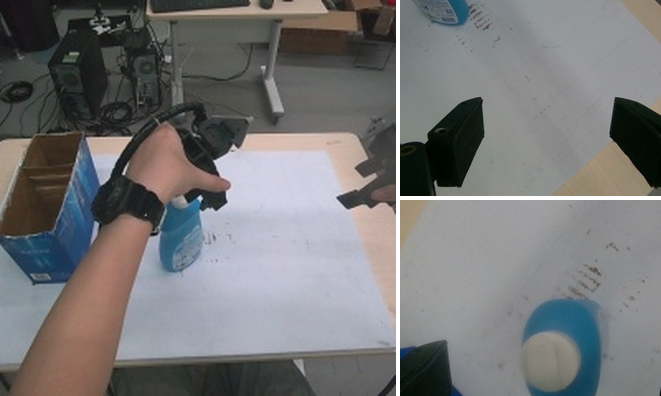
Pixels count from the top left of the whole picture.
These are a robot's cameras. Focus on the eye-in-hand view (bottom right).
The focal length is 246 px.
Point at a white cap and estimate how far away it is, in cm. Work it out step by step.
Position in the image: (550, 361)
Edge pixels: (521, 361), (580, 361)
Apparent span = 580 − 521 = 59 px
Real span ≈ 3.1 cm
Depth = focal length × real span / apparent span = 246 × 3.1 / 59 = 12.9 cm
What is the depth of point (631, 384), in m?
0.300
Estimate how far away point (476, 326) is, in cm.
35.9
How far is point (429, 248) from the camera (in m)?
0.373
